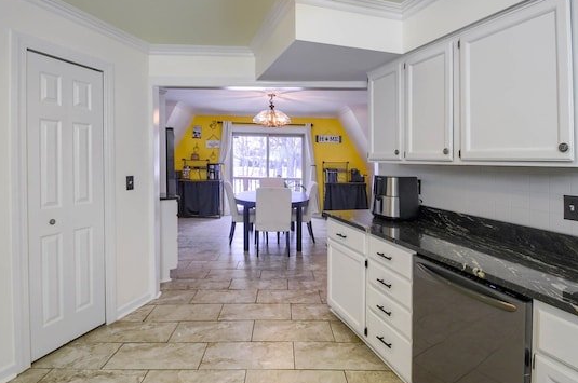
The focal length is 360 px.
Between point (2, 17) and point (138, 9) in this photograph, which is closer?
point (2, 17)

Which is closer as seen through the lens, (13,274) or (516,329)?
(516,329)

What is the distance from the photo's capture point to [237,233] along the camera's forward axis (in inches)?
255

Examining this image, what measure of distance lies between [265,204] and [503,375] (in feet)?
12.5

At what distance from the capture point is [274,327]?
2.70m

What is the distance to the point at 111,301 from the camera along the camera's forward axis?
2.82 metres

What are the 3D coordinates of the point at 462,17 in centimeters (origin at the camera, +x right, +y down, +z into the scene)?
(90, -90, 187)

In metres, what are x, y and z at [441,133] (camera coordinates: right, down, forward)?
(0.87, -0.33, 2.05)

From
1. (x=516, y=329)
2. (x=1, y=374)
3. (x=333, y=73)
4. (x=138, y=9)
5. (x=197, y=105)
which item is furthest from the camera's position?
(x=197, y=105)

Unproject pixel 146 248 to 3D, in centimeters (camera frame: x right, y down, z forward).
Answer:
(-125, 51, 323)

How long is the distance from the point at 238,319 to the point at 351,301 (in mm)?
939

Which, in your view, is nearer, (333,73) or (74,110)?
(74,110)

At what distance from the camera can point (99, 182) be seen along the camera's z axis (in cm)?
271

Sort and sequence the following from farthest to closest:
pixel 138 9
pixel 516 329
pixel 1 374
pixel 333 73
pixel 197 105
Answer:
1. pixel 197 105
2. pixel 333 73
3. pixel 138 9
4. pixel 1 374
5. pixel 516 329

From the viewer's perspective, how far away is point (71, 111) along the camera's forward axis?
2.48 metres

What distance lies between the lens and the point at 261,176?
347 inches

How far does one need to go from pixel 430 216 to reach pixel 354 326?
92 cm

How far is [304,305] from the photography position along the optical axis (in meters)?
3.10

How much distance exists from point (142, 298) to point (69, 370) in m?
1.00

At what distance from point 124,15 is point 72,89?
0.62 metres

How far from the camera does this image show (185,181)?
26.8ft

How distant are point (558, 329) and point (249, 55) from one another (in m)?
2.93

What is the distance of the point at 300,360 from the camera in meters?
2.23
